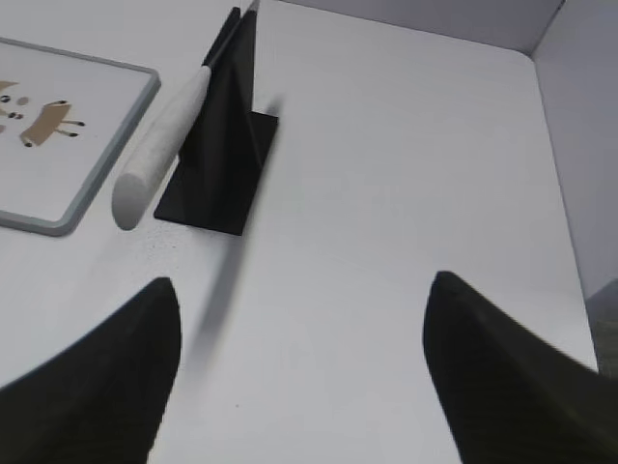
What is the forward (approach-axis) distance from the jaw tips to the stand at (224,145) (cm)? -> ~28.7 cm
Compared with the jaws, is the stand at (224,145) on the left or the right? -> left
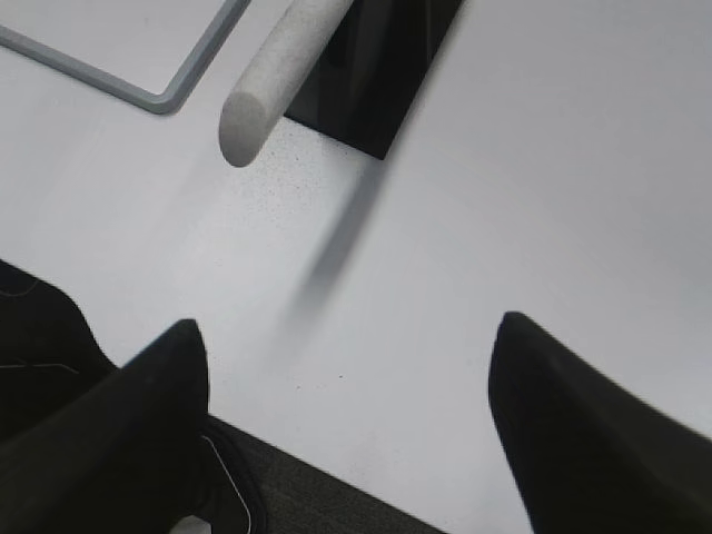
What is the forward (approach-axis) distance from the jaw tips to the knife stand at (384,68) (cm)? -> ~27.8 cm
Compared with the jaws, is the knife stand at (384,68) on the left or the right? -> right
